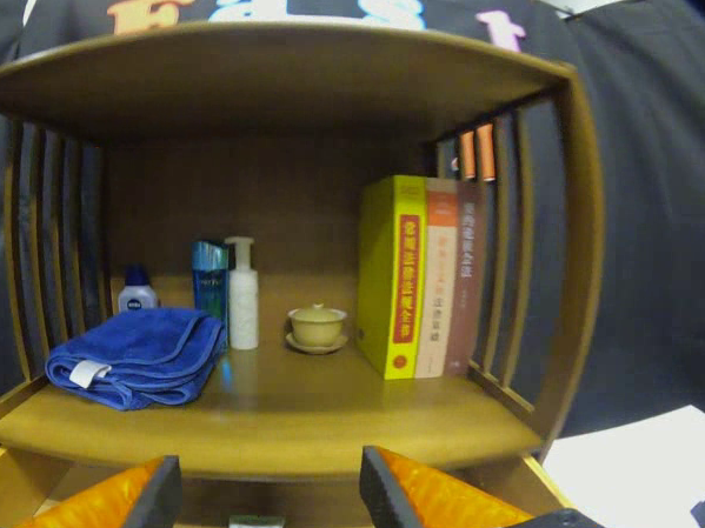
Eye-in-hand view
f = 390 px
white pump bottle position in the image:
column 244, row 295
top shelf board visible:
yes
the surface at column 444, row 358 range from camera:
48.7 cm
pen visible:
no
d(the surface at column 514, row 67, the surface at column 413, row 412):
41.2 cm
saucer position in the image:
column 318, row 351
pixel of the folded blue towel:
column 139, row 353
